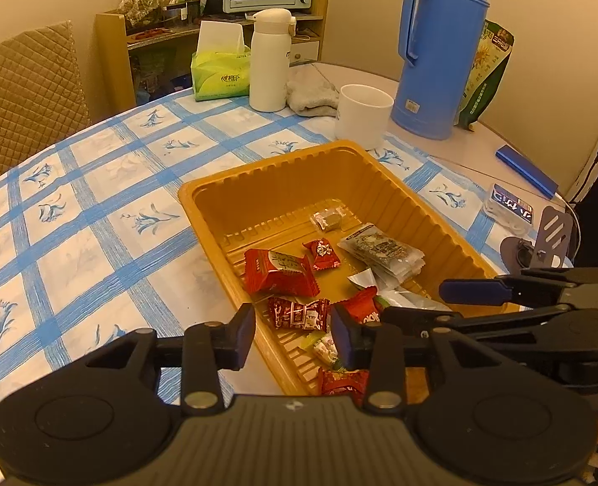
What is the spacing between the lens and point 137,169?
0.395 metres

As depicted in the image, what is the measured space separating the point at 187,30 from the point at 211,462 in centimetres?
113.8

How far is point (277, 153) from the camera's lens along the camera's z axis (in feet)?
1.453

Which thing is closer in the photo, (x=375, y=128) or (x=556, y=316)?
(x=556, y=316)

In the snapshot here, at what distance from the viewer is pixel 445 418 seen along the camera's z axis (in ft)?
0.168

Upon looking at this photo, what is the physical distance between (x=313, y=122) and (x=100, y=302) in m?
0.430

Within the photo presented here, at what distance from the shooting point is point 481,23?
0.368 metres

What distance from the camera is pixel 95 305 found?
0.850 feet

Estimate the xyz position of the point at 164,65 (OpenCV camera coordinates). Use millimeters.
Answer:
(-600, -791, 1143)

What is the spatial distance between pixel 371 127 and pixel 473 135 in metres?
0.319

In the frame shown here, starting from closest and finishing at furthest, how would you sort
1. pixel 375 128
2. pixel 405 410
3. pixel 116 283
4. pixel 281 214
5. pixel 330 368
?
pixel 405 410
pixel 330 368
pixel 116 283
pixel 281 214
pixel 375 128

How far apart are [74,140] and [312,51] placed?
3.843ft

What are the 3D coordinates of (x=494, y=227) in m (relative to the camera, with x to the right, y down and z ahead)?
(0.283, -0.020, 0.390)

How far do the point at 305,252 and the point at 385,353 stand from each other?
24.9 centimetres

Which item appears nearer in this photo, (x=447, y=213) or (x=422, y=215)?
(x=422, y=215)

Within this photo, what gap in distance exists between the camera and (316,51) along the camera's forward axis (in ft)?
4.156

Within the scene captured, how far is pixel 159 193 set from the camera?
1.206 feet

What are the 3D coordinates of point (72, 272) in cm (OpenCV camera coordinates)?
(-24.7, 3.4, 27.7)

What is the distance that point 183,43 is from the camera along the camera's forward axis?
114.9cm

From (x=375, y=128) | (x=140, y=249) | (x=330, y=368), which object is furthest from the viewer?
(x=375, y=128)

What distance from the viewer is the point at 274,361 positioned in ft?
0.617

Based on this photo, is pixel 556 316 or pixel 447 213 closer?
pixel 556 316

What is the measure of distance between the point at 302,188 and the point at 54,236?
317 mm
